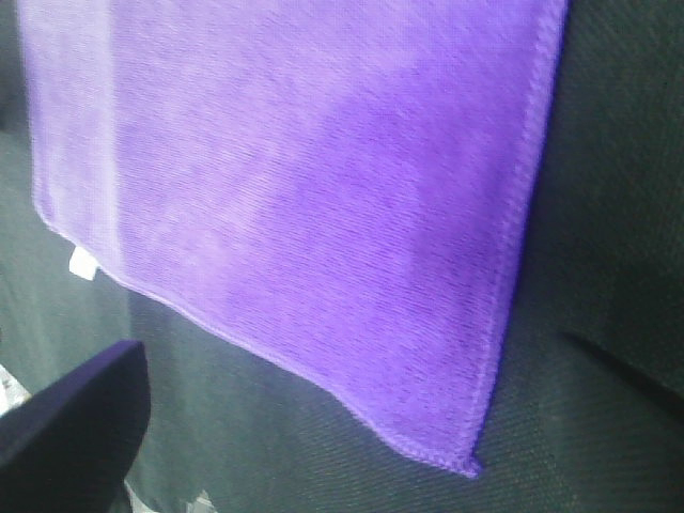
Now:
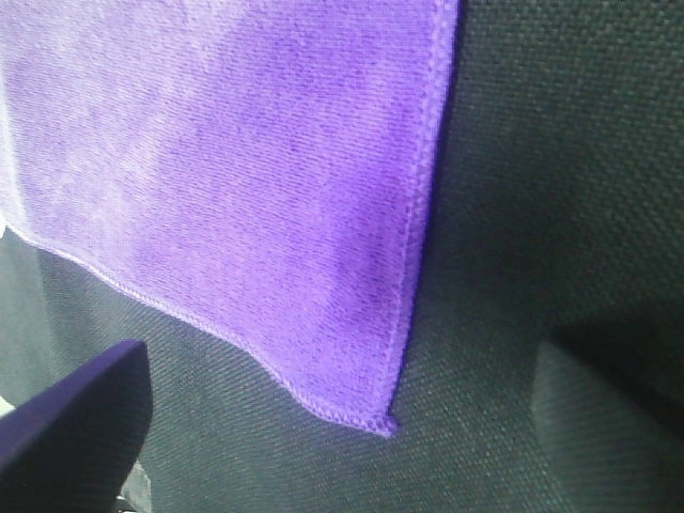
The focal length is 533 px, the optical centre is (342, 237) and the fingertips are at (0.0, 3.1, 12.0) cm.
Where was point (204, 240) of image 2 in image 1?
[294, 285]
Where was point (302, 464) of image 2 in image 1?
[381, 503]
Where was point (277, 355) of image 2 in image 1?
[362, 395]
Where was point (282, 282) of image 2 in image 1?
[369, 326]
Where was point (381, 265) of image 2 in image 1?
[470, 312]
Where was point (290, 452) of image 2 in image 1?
[368, 491]
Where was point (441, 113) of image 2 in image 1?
[534, 178]
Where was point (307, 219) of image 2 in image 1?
[398, 268]
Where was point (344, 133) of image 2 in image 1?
[439, 193]
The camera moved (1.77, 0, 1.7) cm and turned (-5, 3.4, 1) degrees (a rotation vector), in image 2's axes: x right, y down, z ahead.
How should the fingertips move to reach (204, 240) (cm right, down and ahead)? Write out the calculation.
Same point in image 1: (294, 285)
Lens distortion: small
With the camera's turn undone = (294, 285) rotated by (5, -3.4, -1) degrees = (263, 240)
Shift in x = 263 - 204 = 59 px
Pixels from centre = 263 - 342 = -79 px
Depth = (focal length * move right - pixels from centre * move ahead) / shift = (533 * 1.77 - (-79) * 1.7) / 59 = (943.41 - (-134.3)) / 59 = 1077.71 / 59 = 18.3 cm
Right of the camera = (x - centre x) * depth / focal length = (204 - 342) * 18.3 / 533 = -4.7 cm
Down from the camera = (y - centre y) * depth / focal length = (240 - 237) * 18.3 / 533 = 0.1 cm
From the fingertips = (right, down, depth) - fingertips = (-4.7, 0.1, 18.3) - (0.0, 3.1, 12.0) = (-4.7, -3.0, 6.3) cm
Between the fingers? no
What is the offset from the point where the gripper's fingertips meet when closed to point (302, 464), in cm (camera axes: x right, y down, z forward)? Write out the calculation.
Same point in image 1: (381, 503)
Lens distortion: small
With the camera's turn undone = (381, 503) rotated by (5, -3.4, -1) degrees = (352, 446)
Shift in x = 352 - 302 = 50 px
Pixels from centre = 352 - 342 = 10 px
Depth = (focal length * move right - pixels from centre * move ahead) / shift = (533 * 1.77 - 10 * 1.7) / 50 = (943.41 - 17) / 50 = 926.41 / 50 = 18.5 cm
Right of the camera = (x - centre x) * depth / focal length = (302 - 342) * 18.5 / 533 = -1.4 cm
Down from the camera = (y - centre y) * depth / focal length = (464 - 237) * 18.5 / 533 = 7.9 cm
From the fingertips = (right, down, depth) - fingertips = (-1.4, 7.9, 18.5) - (0.0, 3.1, 12.0) = (-1.4, 4.8, 6.5) cm
Between the fingers? no
